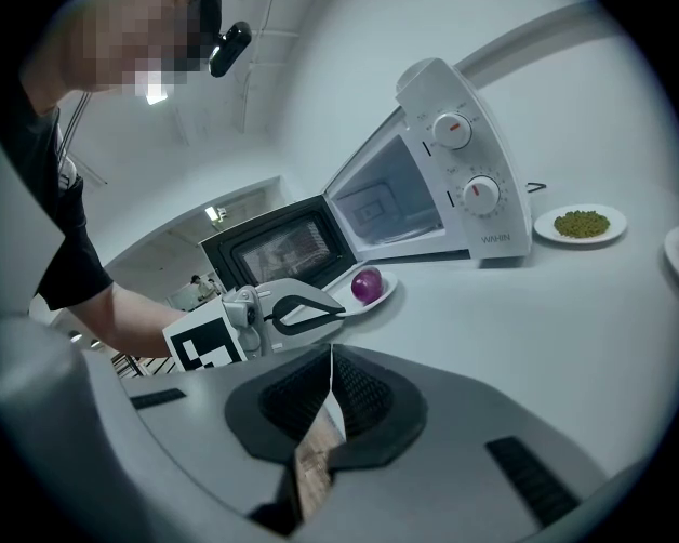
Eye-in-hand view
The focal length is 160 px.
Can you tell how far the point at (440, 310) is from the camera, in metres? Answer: 0.174 m.
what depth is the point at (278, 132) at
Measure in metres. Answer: 2.035 m.
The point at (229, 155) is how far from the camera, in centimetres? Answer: 193.8 cm.
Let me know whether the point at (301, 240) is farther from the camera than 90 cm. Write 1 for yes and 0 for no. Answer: 0
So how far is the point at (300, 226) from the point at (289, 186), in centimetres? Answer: 243.9 cm.
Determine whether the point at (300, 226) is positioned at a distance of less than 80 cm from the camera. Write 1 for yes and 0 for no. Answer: 1
